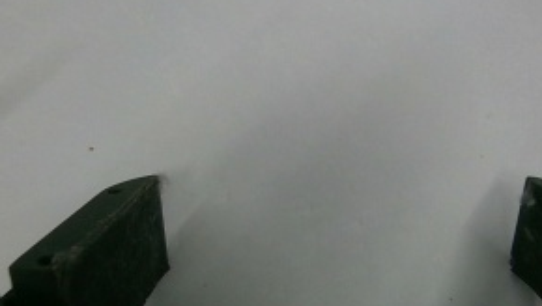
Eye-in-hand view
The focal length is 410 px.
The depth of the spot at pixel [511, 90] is 11.5 cm.
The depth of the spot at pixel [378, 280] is 9.5 cm.
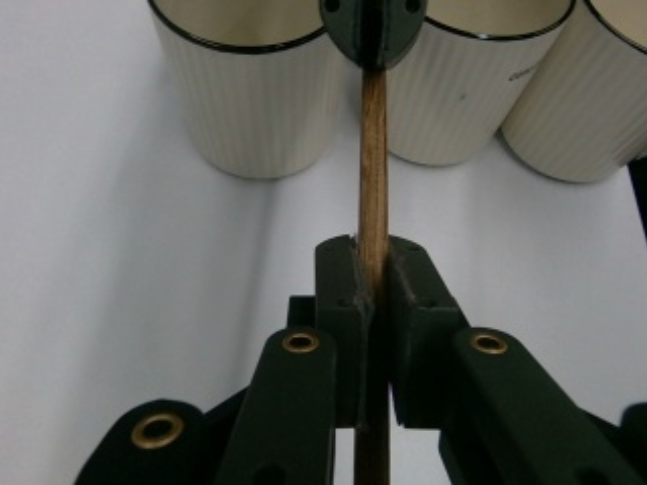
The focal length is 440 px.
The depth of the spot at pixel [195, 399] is 20.4 cm.
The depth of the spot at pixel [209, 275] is 22.9 cm.
